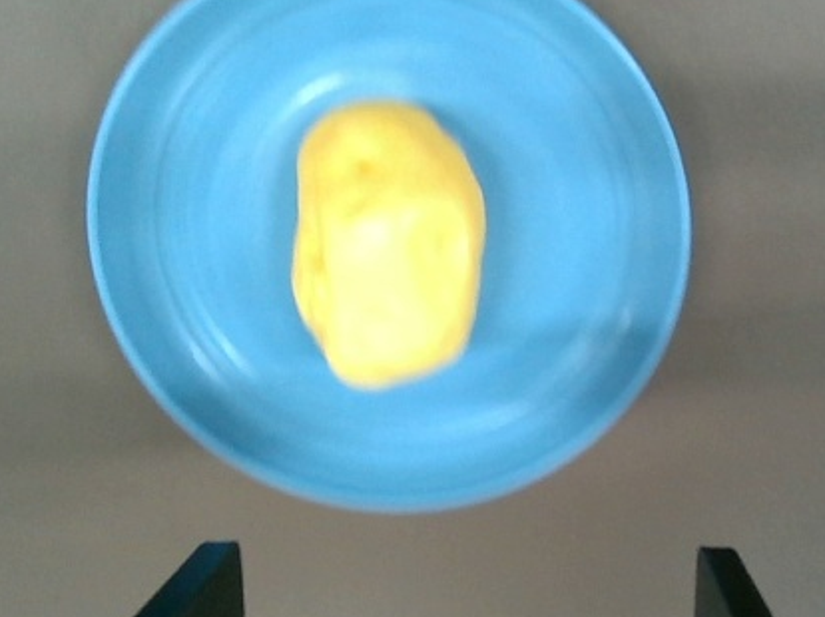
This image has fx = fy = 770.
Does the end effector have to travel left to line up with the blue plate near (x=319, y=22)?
Yes.
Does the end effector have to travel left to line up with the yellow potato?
Yes.
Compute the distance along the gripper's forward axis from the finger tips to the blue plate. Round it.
Approx. 10 centimeters.
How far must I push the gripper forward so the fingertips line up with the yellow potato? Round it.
Approx. 7 centimeters.
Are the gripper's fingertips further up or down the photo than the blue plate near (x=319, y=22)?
Down.
